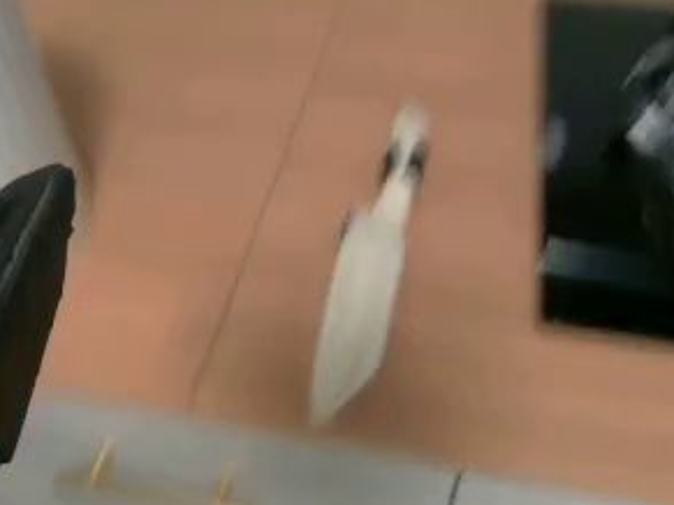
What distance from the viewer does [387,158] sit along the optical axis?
561 millimetres

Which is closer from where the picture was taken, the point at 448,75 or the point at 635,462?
the point at 635,462

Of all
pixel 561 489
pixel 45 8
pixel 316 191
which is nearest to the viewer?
pixel 561 489

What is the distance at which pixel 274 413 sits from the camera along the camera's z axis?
44.2cm

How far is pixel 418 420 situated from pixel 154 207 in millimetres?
245

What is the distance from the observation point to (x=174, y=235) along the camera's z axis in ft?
1.74

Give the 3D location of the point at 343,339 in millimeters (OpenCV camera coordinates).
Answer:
(4, 52, 461)

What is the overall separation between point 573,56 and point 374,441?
16.10 inches

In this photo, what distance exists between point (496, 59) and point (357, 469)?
0.40m

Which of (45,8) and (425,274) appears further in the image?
(45,8)

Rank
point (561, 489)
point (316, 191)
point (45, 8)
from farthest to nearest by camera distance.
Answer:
1. point (45, 8)
2. point (316, 191)
3. point (561, 489)

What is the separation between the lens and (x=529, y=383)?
456 millimetres

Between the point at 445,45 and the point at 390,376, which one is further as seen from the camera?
the point at 445,45

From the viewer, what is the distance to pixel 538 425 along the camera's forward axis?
1.445 ft

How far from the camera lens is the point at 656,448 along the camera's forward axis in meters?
0.43

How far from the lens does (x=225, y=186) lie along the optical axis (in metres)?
0.56

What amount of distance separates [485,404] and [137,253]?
249mm

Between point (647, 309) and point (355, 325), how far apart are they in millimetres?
186

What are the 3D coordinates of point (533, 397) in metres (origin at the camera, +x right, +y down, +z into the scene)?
(0.114, 0.084, 0.451)

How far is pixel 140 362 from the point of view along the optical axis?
0.46 m

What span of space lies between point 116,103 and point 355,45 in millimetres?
221

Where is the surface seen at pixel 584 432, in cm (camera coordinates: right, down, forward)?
(13.9, 10.0, 43.8)

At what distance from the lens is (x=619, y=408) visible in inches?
17.61
